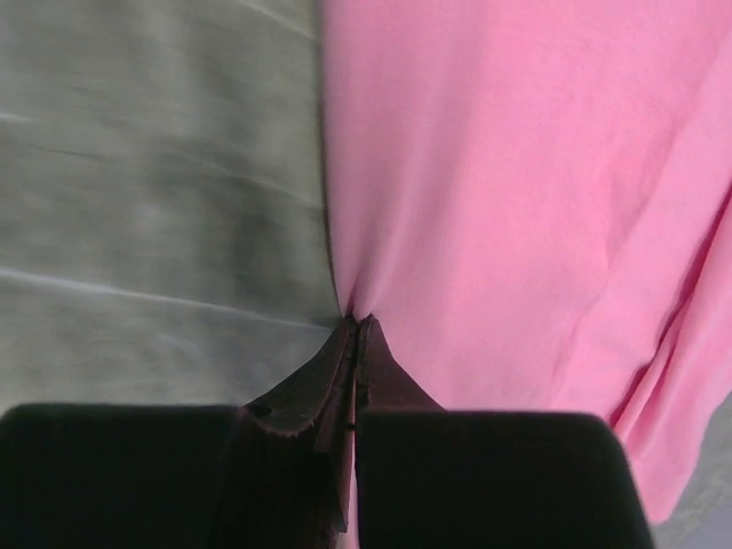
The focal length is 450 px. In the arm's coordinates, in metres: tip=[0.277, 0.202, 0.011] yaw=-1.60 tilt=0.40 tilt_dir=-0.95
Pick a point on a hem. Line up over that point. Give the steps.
Hem: at (357, 312)
Spot straight below the gripper: (358, 327)
Offset right in the picture ≈ 0.000 m
Offset up in the picture ≈ 0.006 m
Picture right, in the arm's axes = (cos(yaw), sin(yaw)) = (cos(-1.60), sin(-1.60)) = (-0.029, -1.000)
Picture up, in the arm's axes = (-sin(yaw), cos(yaw)) = (1.000, -0.029)
Move = offset right × picture right + offset up × picture up = 0.000 × (-0.029, -1.000) + 0.006 × (1.000, -0.029) = (0.006, 0.000) m
New position = tip + move = (0.277, 0.202) + (0.006, 0.000) = (0.283, 0.202) m
Distance to move = √(0.006² + 0.000²) = 0.006 m
Lined up to begin with (within 0.02 m)? 0.006 < 0.02, so yes
